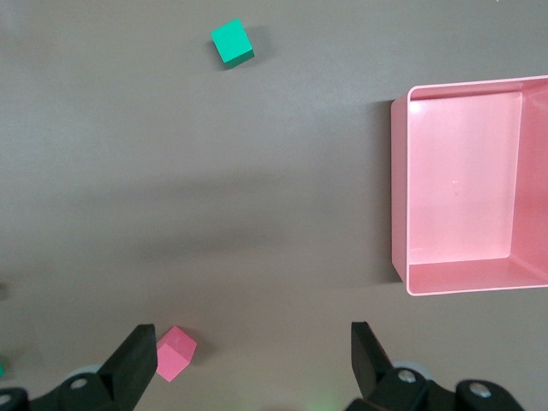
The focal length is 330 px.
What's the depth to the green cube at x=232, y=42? From the lens, the green cube at x=232, y=42 is about 20 inches away.
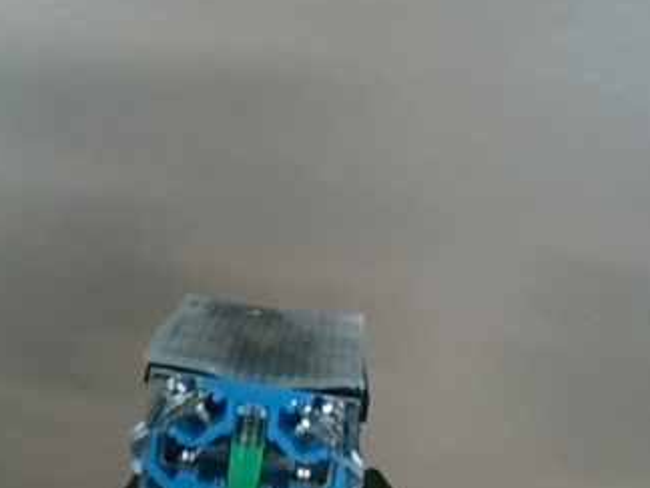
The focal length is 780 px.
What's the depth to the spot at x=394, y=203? From the lens, the spot at x=394, y=203 is about 12 inches away.
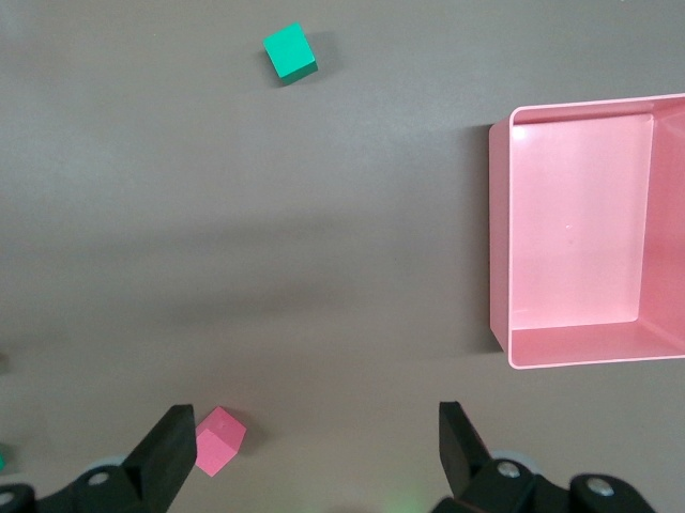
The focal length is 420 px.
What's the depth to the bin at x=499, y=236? From the lens, the bin at x=499, y=236 is about 21 inches away.
